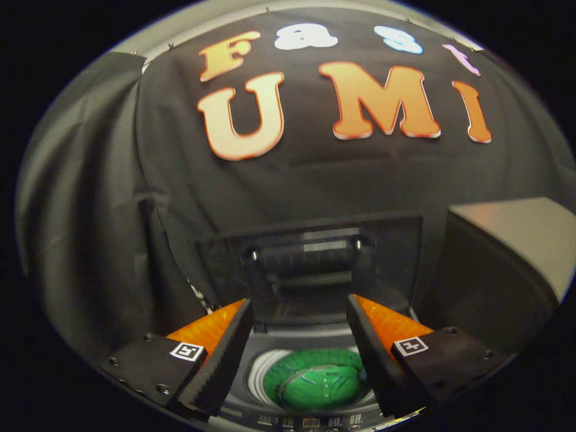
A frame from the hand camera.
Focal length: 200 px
How far does point (227,145) sit from point (213,230)? In cm, please. Answer: 36.5
Give the 3D distance separating point (202,188) and point (404,104). In cm, please. Answer: 78.0
Based on this photo, what's the distance between point (174,136) and point (305,215)? In cm, please. Answer: 62.1
Does point (404,104) or point (202,188) sit farther from the camera? Answer: point (202,188)
Tell me how far into the scene point (246,162) sits, measured from the camera. In cm, please. Answer: 61.2
